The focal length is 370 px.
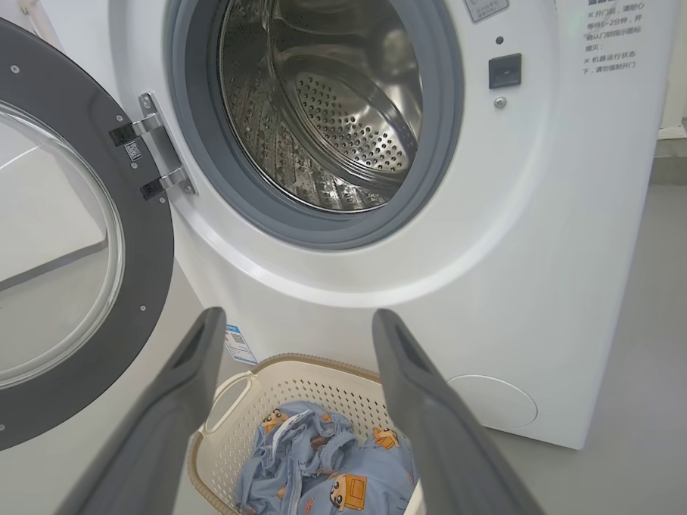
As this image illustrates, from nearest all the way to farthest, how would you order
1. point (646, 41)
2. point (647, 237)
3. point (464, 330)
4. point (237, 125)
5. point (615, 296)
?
point (646, 41)
point (615, 296)
point (464, 330)
point (237, 125)
point (647, 237)

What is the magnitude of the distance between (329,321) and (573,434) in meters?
0.304

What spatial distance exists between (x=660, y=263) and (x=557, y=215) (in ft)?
1.912

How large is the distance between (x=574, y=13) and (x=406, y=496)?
1.417 feet

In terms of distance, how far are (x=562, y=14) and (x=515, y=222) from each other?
14.9cm

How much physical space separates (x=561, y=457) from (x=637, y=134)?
39.4 centimetres

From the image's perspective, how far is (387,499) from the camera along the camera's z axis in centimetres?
38.8

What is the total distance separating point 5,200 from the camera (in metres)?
0.345

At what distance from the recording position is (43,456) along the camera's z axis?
60.3 centimetres

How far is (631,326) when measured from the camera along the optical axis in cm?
62.7

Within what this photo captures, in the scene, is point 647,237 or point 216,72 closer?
point 216,72

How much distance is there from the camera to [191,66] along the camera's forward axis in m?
0.391

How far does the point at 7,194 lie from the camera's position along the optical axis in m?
0.345

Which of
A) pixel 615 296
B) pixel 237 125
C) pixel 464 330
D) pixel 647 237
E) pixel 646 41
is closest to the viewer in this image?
pixel 646 41

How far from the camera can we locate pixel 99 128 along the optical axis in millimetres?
385

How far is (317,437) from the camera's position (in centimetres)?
47.5

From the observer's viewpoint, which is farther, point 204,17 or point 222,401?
point 222,401

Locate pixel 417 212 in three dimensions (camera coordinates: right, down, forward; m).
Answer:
(0.072, -0.044, 0.386)

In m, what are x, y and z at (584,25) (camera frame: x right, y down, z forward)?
(0.143, -0.139, 0.238)

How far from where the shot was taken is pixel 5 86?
0.312m

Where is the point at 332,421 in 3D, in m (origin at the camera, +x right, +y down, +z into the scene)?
(-0.016, 0.220, 0.498)

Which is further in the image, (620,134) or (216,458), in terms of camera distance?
(216,458)

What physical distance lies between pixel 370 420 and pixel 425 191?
0.319 metres
